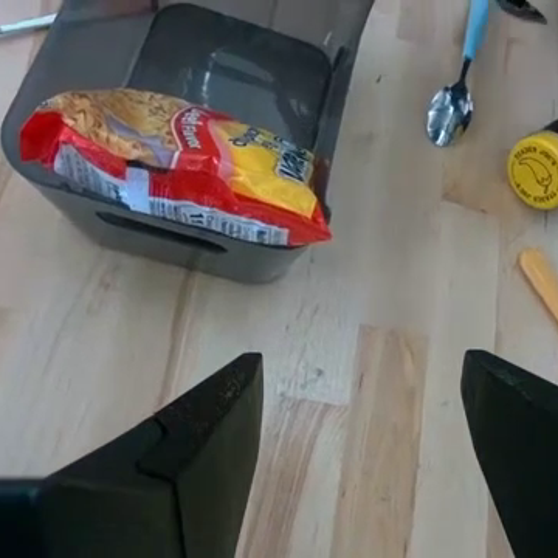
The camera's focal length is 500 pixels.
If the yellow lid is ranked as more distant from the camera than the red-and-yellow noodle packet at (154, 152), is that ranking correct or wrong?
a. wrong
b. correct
b.
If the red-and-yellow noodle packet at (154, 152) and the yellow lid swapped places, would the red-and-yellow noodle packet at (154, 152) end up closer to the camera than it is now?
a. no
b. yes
a.
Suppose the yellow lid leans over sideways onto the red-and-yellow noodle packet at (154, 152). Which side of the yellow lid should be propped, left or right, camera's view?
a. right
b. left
b.
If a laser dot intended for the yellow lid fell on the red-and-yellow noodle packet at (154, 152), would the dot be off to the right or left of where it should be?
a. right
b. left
b.
